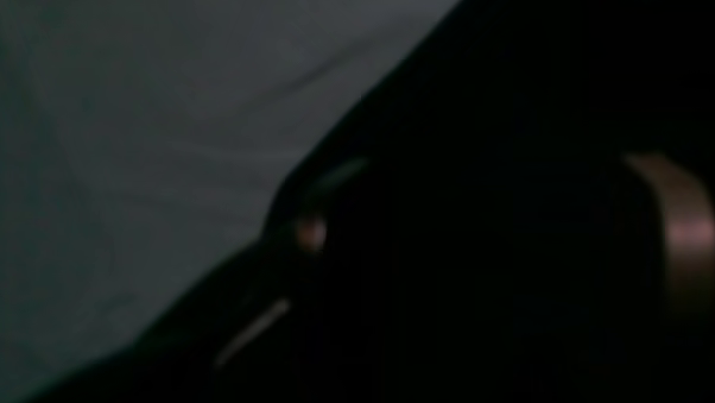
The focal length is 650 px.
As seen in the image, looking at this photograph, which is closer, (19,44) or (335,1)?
(335,1)

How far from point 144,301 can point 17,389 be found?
76 mm

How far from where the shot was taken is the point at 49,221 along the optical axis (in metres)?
0.281

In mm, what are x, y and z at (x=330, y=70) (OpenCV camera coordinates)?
(-6, -40, 215)

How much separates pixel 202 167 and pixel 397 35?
0.274ft

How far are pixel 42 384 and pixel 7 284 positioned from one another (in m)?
0.042

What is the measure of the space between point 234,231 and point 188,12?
7.7cm

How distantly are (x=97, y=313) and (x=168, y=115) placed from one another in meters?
0.078

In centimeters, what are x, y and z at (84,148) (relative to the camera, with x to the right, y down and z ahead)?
(-9.5, -1.8, 27.3)

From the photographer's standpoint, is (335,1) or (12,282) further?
(12,282)

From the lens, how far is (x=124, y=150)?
10.32 inches

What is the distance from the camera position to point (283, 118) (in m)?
0.224

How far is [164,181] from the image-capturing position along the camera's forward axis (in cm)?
25.1

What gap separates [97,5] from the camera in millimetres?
273

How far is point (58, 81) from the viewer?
0.926 ft

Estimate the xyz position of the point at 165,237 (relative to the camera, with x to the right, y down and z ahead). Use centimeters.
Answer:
(-6.3, 1.4, 24.9)

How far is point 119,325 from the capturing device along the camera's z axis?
259 mm

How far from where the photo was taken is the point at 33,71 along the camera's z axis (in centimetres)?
29.0

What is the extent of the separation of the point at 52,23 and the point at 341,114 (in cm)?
13.4

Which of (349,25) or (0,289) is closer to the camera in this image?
(349,25)

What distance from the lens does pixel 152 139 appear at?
0.835ft
